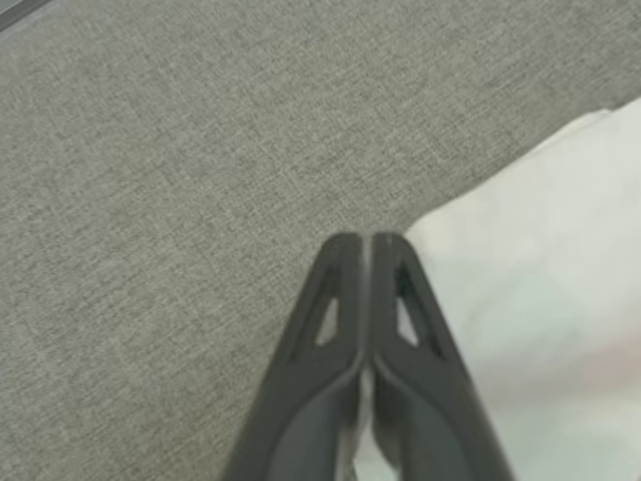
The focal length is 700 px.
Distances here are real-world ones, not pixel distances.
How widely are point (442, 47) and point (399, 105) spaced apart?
22 mm

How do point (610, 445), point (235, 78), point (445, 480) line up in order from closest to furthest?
point (445, 480)
point (610, 445)
point (235, 78)

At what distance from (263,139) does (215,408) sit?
7.4 centimetres

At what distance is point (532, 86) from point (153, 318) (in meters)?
0.121

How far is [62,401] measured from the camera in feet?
0.595

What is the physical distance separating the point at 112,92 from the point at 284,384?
156mm

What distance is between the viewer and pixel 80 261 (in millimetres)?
193

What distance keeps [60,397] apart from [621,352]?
138 mm

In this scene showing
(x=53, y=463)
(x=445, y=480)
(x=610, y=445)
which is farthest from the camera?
(x=53, y=463)

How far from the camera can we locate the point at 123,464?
0.175 m

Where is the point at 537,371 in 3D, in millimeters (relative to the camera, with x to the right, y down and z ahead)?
(49, 29, 155)

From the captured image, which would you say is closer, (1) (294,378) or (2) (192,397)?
(1) (294,378)

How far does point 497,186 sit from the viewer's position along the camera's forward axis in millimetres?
166

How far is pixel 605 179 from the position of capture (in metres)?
0.161

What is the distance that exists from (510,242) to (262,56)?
9.5 centimetres

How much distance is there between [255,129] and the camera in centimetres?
19.9

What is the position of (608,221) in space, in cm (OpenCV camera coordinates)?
(6.7, -0.5, 15.9)

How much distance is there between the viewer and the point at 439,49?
0.200 meters

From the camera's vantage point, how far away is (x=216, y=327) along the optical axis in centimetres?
18.2

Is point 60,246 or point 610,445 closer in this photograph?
point 610,445

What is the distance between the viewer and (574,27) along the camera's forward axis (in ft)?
0.648

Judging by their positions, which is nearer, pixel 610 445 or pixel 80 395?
pixel 610 445

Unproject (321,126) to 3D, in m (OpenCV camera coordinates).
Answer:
(0.000, -0.032, 0.197)
